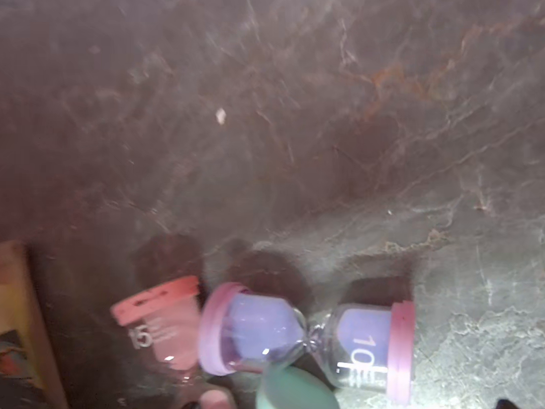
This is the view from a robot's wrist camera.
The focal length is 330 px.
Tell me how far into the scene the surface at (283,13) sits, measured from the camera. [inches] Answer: Its depth is about 7.9 in.
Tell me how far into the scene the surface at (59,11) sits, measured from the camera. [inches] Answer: Its depth is about 10.4 in.
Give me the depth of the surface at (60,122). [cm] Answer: Roughly 26.2 cm.
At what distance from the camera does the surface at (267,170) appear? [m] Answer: It's about 0.200 m away.
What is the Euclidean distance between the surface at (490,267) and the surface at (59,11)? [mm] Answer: About 306 mm.
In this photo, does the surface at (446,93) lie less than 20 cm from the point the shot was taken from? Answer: Yep
